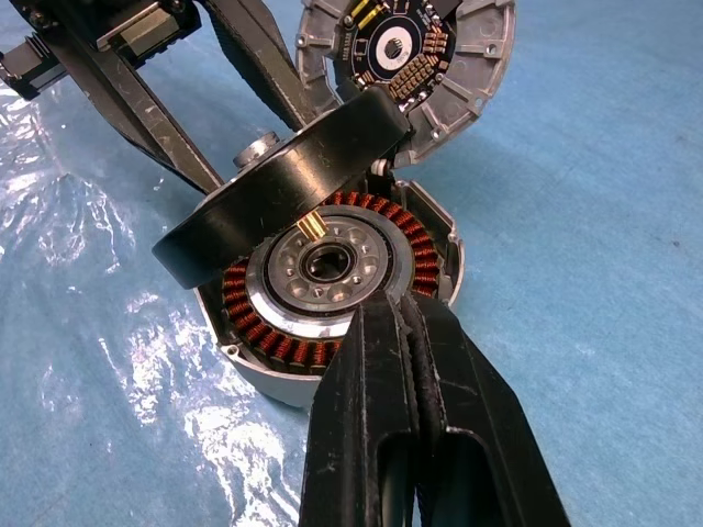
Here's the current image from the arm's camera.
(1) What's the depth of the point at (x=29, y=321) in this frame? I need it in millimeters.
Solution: 174
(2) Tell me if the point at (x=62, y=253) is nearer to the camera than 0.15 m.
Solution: No.
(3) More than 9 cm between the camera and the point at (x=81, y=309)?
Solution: Yes.
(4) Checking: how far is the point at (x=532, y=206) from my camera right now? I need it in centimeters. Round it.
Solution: 20
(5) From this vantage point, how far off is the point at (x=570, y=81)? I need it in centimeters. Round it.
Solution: 25
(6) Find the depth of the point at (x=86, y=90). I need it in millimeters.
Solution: 126
